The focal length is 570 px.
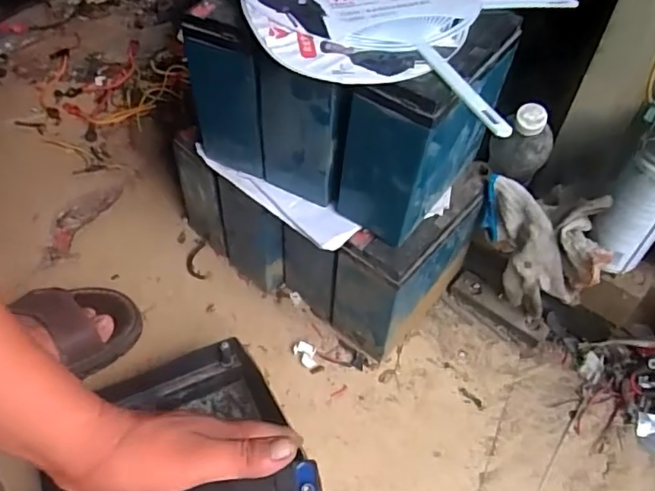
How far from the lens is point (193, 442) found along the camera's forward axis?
0.36 metres

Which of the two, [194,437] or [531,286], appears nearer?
[194,437]

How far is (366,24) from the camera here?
49.0 centimetres

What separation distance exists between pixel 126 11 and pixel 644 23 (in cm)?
95.3

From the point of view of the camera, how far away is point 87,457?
33.8 cm

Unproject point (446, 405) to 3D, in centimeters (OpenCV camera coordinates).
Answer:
(13.4, 18.1, 64.4)

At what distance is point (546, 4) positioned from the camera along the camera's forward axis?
0.55m

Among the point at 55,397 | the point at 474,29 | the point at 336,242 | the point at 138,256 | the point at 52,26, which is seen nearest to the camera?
the point at 55,397

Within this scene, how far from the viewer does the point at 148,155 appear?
2.871 ft

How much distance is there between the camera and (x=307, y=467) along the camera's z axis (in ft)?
1.30

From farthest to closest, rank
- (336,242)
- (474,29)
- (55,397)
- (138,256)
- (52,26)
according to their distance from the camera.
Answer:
(52,26), (138,256), (336,242), (474,29), (55,397)

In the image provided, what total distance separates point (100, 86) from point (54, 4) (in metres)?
0.29

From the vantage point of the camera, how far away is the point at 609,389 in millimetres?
659

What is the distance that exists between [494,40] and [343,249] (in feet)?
0.78

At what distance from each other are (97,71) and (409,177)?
29.43 inches

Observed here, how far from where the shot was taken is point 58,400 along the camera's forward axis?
336 mm

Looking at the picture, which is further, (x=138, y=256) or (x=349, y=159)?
(x=138, y=256)

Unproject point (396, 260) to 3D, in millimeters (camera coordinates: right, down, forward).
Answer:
(67, 14, 556)

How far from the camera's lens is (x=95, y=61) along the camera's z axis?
1.03 m

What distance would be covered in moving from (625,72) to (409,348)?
0.38 meters

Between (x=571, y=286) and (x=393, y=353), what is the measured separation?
214 millimetres

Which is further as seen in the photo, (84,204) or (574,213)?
(84,204)

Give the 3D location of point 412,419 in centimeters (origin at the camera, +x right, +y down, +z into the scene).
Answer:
(9.5, 19.3, 63.1)
